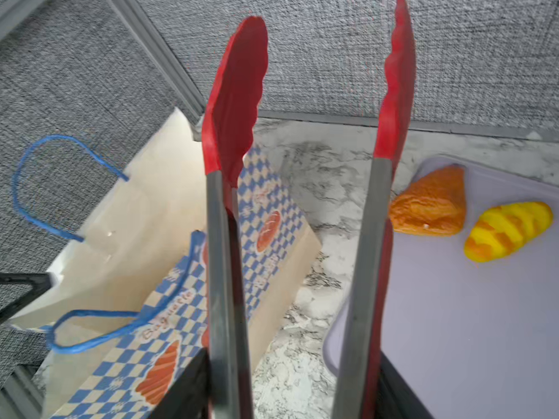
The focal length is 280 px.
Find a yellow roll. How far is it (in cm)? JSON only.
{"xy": [508, 229], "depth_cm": 38.0}
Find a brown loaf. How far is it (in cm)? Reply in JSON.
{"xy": [430, 206], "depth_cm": 42.9}
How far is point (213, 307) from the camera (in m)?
0.09
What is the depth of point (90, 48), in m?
0.64
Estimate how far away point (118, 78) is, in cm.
70.3
